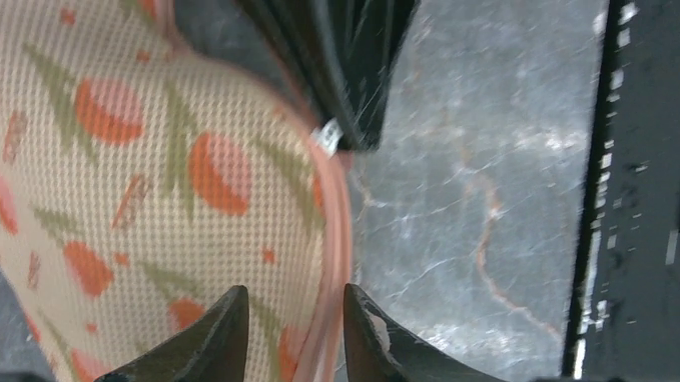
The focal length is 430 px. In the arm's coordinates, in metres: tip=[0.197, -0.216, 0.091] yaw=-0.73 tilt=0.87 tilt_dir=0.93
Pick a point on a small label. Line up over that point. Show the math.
Small label: pixel (326, 137)
Where the gripper would land: (294, 294)
Error right in the image ≈ 0.012 m
Error up in the image ≈ 0.055 m
Image right, in the arm's axes = (cos(yaw), sin(yaw)) = (cos(-0.73), sin(-0.73)) = (0.745, -0.667)
Image up, in the arm's axes = (-sin(yaw), cos(yaw)) = (0.667, 0.745)
Move = error right × image right + error up × image up = 0.012 × (0.745, -0.667) + 0.055 × (0.667, 0.745) = (0.046, 0.033) m
New position = tip + move = (0.197, -0.216) + (0.046, 0.033) = (0.243, -0.183) m
Length of the move = √(0.046² + 0.033²) = 0.057 m
Lined up before moving (within 0.02 m)? 0.057 ≥ 0.02, so no
